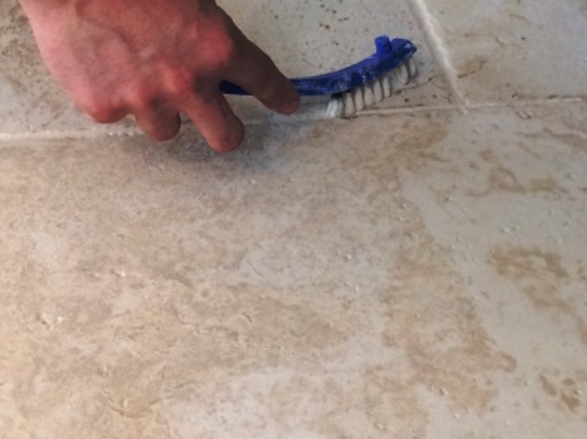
Q1. What's the depth to point (x=442, y=387)?
A1. Approximately 86.5 centimeters

Q2. Is the blue brush handle less than 50 centimeters out from the lens? Answer yes or no.
A2. No

Q3. Any idea how far the scrub brush at (x=354, y=79) is from the white bristles at (x=371, y=91)?
A3. Approximately 1.2 centimeters

Q4. Say the depth of point (x=538, y=99).
A4. Approximately 100.9 centimeters

Q5. How far away from the viewer does the white bristles sit?
A5. Approximately 99.7 centimeters

Q6. For this image, determine the depth of the scrub brush at (x=354, y=79).
A6. Approximately 99.3 centimeters

